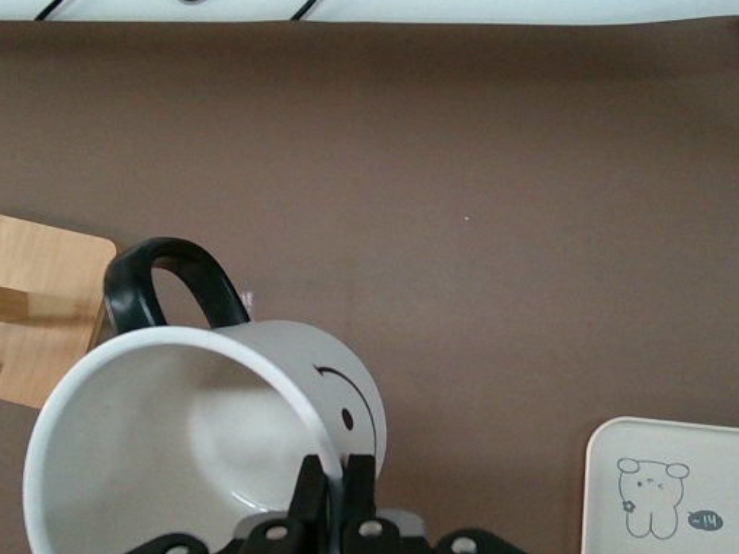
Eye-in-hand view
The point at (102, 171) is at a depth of 0.533 m.
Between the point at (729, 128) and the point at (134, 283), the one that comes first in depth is the point at (134, 283).
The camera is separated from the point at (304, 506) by 0.131 m.
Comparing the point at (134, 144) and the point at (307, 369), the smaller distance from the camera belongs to the point at (307, 369).
